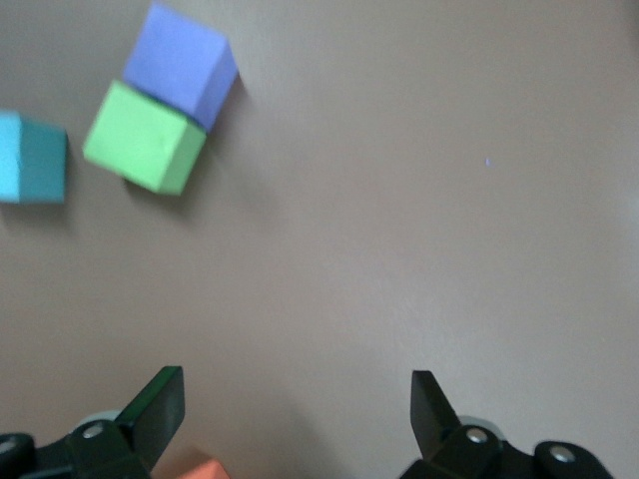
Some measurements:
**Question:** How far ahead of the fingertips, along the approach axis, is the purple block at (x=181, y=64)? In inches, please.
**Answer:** about 5.5 in

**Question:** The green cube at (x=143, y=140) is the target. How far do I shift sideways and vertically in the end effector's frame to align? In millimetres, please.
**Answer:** 125 mm to the left / 129 mm up

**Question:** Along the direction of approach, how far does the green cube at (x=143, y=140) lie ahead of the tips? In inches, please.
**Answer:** about 5.4 in

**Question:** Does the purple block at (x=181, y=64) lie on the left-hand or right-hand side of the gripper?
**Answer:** left

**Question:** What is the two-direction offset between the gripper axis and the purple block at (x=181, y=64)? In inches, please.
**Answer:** 3.8 in to the left / 7.3 in up

